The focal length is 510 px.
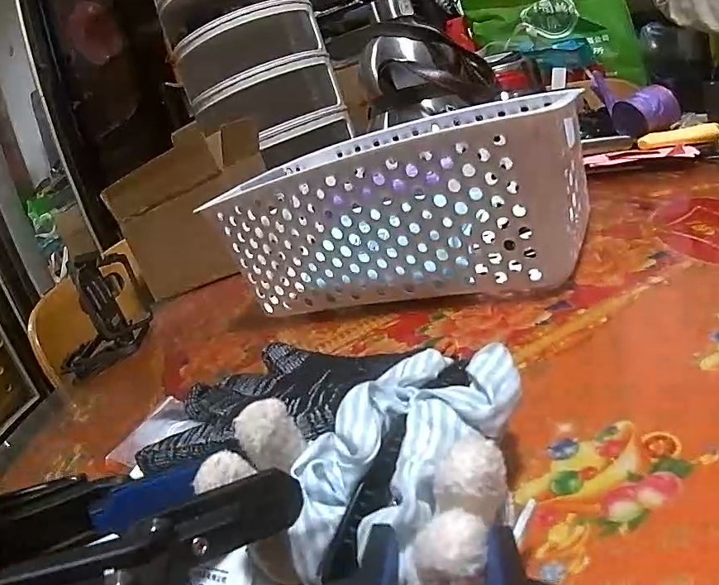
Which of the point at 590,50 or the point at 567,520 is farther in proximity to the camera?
the point at 590,50

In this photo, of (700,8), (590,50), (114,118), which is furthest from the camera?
(114,118)

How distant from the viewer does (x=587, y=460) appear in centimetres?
18.3

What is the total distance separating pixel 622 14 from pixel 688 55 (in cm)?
17.8

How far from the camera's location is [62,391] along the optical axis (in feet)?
1.892

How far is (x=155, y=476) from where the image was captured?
15.1 centimetres

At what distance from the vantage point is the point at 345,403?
0.167m

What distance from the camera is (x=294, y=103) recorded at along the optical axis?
2.457 ft

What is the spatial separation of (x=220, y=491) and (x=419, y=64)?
1.681 ft

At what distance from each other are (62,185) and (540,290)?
1.812m

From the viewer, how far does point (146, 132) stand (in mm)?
1338

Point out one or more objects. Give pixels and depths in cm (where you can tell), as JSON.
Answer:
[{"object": "black knitted glove", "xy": [279, 378]}, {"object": "white perforated basket", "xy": [420, 204], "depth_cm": 31.9}, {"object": "pale blue striped garment", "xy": [411, 428], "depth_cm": 15.6}]

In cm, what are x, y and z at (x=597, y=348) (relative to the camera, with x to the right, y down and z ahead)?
(12.8, 2.7, 25.1)

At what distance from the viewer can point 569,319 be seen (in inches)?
11.32

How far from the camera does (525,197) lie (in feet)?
0.951

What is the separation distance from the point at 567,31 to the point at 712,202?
791 mm

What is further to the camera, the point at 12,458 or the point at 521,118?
the point at 12,458

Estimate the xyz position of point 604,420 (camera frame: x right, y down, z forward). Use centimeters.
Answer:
(10.8, 5.4, 20.0)
